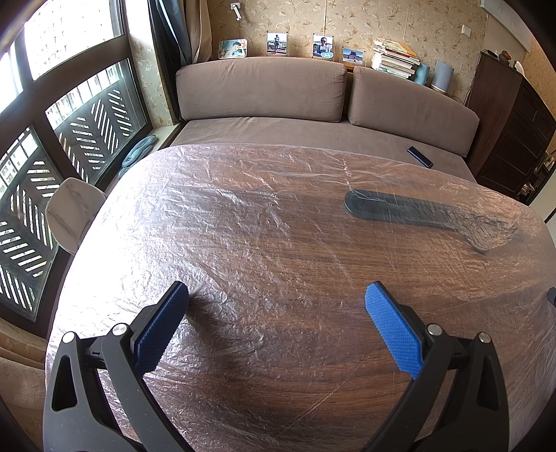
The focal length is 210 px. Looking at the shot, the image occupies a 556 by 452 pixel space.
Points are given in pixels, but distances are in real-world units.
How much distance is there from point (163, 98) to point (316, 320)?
1332 millimetres

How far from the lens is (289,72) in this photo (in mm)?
849

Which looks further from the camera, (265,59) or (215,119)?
(215,119)

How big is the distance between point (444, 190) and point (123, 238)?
28.4 centimetres

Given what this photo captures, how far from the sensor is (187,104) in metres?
1.018

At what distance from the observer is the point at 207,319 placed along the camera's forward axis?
0.331 ft

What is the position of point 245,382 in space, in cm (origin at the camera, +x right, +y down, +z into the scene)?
(-1.4, 7.5, 8.2)

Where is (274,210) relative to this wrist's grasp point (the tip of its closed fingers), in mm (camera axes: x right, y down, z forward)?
(-1, -46, 12)

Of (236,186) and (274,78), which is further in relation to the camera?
(274,78)

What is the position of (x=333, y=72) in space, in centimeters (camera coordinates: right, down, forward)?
(28.3, -75.9, 81.3)

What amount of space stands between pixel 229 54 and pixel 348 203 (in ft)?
4.319

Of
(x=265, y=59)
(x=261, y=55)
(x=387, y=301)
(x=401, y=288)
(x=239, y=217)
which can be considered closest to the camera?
(x=387, y=301)

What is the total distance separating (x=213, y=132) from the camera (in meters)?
0.979

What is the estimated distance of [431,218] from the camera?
0.139 meters

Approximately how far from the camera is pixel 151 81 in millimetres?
835

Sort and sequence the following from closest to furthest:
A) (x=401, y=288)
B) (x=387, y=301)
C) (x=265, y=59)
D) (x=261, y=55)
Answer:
1. (x=387, y=301)
2. (x=401, y=288)
3. (x=265, y=59)
4. (x=261, y=55)

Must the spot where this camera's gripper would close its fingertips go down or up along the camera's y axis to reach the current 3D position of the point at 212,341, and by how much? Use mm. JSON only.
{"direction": "down", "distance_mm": 24}

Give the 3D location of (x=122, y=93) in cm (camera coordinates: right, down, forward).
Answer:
(-88.8, -77.6, 80.6)

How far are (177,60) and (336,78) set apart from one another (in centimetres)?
88.4

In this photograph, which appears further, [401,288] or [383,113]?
[383,113]

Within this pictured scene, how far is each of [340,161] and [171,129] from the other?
1239mm

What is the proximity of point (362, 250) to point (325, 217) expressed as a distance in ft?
0.108

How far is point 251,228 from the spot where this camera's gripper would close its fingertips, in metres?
0.037

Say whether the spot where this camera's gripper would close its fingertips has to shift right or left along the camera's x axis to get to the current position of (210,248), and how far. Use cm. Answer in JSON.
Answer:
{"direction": "left", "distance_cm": 3.9}

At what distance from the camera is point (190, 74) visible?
87.2 centimetres

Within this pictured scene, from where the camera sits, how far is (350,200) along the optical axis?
0.485 ft

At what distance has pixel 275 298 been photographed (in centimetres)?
10.8
